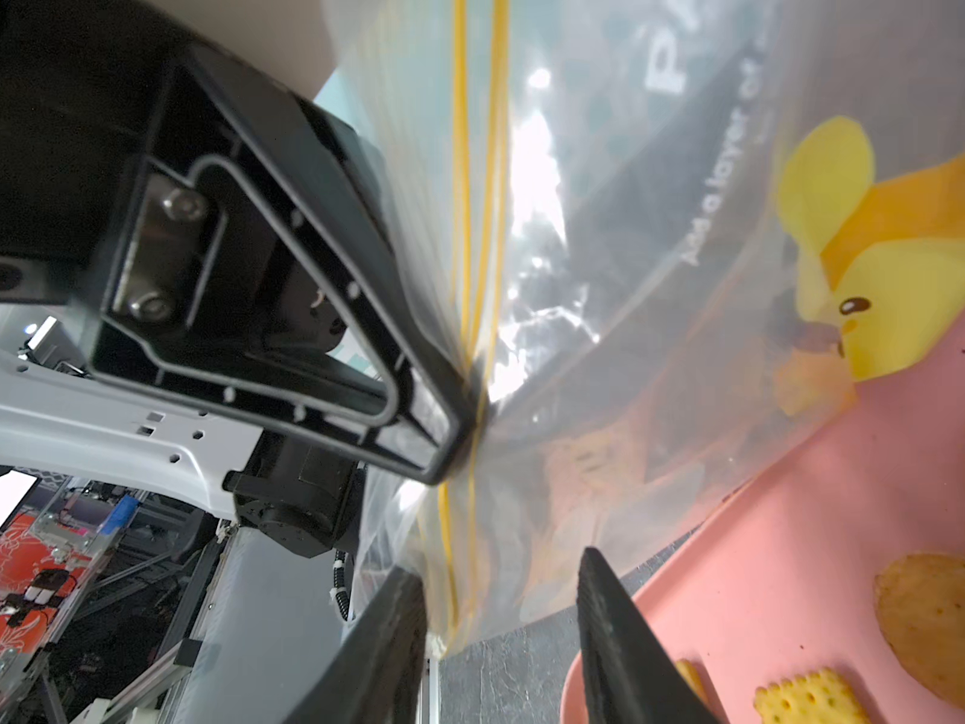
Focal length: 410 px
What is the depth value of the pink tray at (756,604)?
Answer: ~17.1 centimeters
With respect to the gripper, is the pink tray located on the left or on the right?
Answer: right
